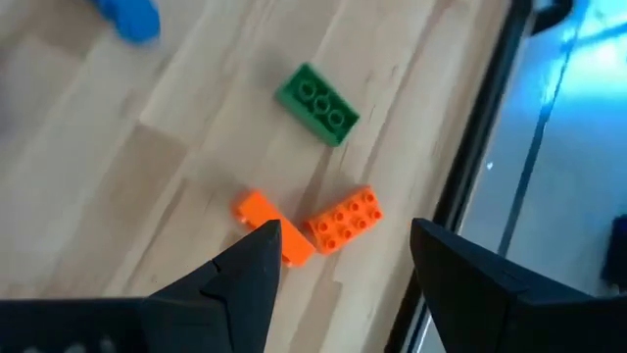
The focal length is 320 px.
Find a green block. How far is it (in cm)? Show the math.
Location: (308, 96)
Edge pixels: (290, 78), (346, 134)
Size in pixels = sqrt((346 - 290)**2 + (134 - 78)**2) = 79 px
Physical size ~ 6.3 cm
Depth = focal length * physical size / size in pixels = 320 * 6.3 / 79 = 25.5 cm
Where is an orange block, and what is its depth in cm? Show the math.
Location: (345, 221)
Edge pixels: (315, 239), (378, 202)
Size in pixels = sqrt((378 - 315)**2 + (239 - 202)**2) = 73 px
Physical size ~ 6.4 cm
Depth = focal length * physical size / size in pixels = 320 * 6.4 / 73 = 28.1 cm
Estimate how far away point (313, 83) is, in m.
0.253
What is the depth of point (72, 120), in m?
0.199
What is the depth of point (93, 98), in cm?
20.4
